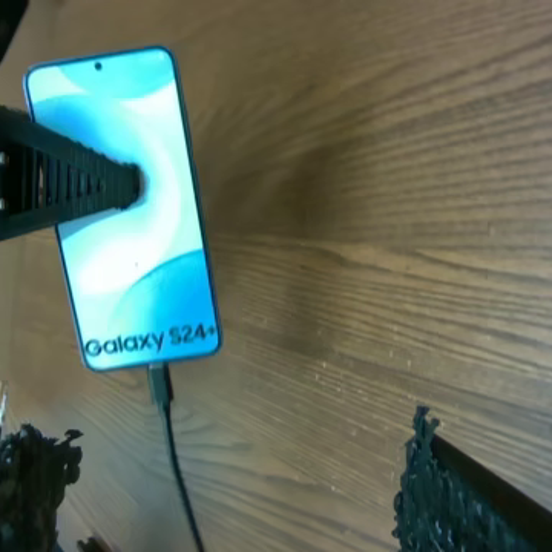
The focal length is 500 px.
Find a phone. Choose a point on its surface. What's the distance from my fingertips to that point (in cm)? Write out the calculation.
Where the fingertips would meet: at (236, 456), depth ≈ 9.5 cm
Phone: at (105, 98), depth ≈ 23.8 cm
Forward = object depth - fingertip depth = 23.8 - 9.5 = 14.3 cm
Right of the fingertips ≈ -6.4 cm
Down from the fingertips ≈ -11.9 cm
Total distance = √(forward² + right² + down²) = √(14.3² + (-6.4)² + (-11.9)²) = 19.7 cm
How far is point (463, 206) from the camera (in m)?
0.277
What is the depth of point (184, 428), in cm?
45.9
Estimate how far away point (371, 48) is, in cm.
33.7
